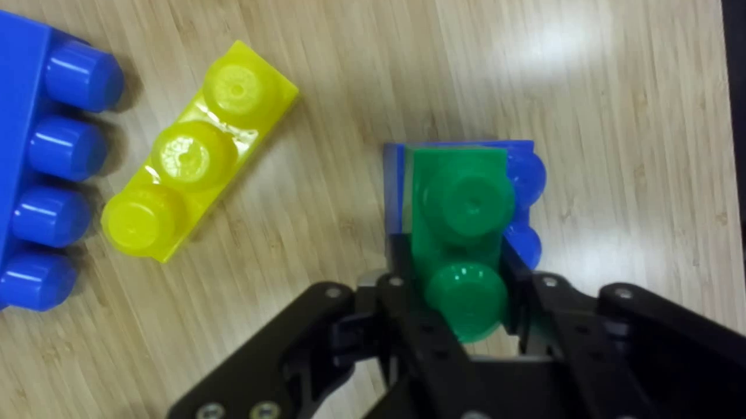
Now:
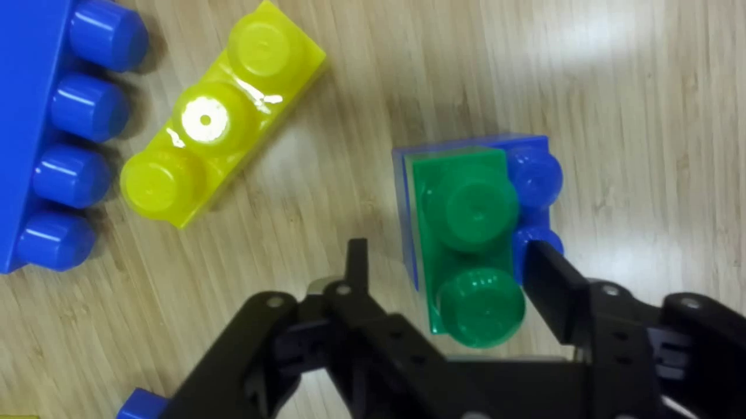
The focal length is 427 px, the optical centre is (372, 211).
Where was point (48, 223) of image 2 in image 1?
[28, 264]
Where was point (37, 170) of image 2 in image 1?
[17, 212]
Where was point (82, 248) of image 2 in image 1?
[64, 286]
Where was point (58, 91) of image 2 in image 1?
[36, 134]
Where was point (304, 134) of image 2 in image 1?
[281, 161]
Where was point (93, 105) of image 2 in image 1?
[71, 146]
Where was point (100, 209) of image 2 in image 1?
[80, 246]
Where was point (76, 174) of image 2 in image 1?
[55, 215]
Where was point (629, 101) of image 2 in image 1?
[585, 117]
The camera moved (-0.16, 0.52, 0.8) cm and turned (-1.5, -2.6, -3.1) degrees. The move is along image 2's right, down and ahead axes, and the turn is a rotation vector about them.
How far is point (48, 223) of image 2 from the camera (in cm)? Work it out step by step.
Match in image 1: (28, 264)
Lens distortion: small
With the camera's turn undone = (28, 264) rotated by (1.5, 2.6, 3.1) degrees = (58, 234)
Shift in y = 234 - 223 = 11 px
Pixels from centre = 234 - 211 = 23 px
Depth = (focal length · move down - pixels from centre · move ahead) / shift = (427 · 0.52 - 23 · 0.8) / 11 = (222.04 - 18.4) / 11 = 203.64 / 11 = 18.5 cm
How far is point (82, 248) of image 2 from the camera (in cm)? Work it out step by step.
Match in image 1: (64, 286)
Lens distortion: small
With the camera's turn undone = (64, 286) rotated by (1.5, 2.6, 3.1) degrees = (90, 257)
Shift in y = 257 - 248 = 9 px, too small to triangulate
Depth by eye ≈ 19.9 cm
